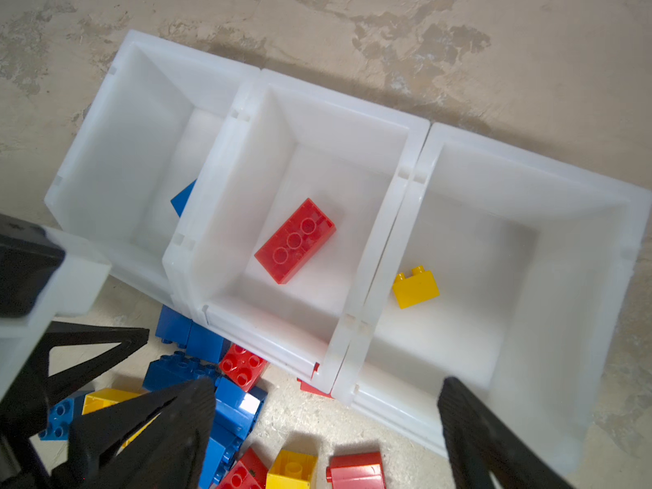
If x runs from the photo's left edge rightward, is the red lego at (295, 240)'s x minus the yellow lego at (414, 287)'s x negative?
Yes
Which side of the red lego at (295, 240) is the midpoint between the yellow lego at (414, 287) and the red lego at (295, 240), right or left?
Right
